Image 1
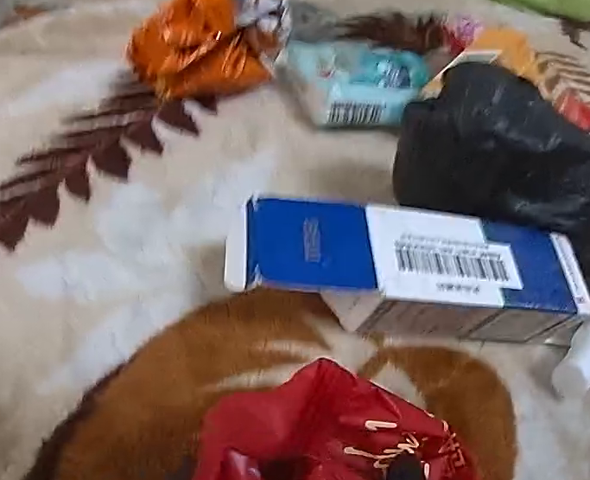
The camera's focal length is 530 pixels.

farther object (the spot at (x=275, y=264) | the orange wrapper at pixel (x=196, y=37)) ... orange wrapper at pixel (x=196, y=37)
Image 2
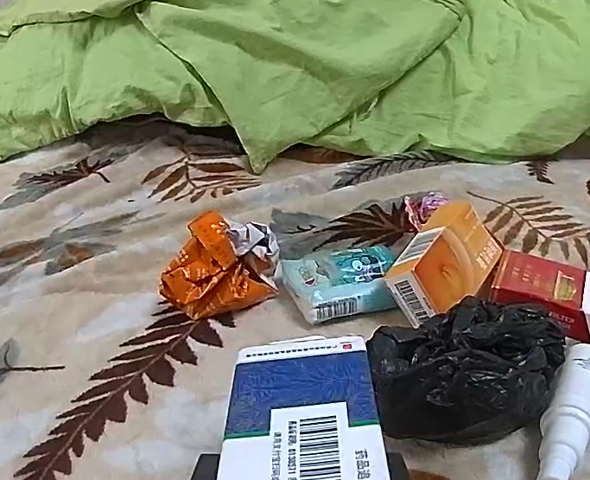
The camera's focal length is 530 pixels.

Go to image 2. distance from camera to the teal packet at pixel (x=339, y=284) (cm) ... 32.8
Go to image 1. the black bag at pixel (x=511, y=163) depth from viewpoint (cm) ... 16.1
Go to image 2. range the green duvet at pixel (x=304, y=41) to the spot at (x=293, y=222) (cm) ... 23.5
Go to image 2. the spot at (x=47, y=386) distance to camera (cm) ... 27.0
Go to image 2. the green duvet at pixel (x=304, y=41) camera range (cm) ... 56.1
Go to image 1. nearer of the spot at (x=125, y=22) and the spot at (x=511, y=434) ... spot at (x=511, y=434)
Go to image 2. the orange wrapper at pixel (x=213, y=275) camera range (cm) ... 31.5
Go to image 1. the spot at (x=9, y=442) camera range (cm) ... 11.8
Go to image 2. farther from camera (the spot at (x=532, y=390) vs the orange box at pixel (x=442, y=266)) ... orange box at pixel (x=442, y=266)
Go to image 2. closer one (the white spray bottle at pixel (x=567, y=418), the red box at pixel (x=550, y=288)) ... white spray bottle
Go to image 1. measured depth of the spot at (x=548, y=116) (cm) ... 16.4
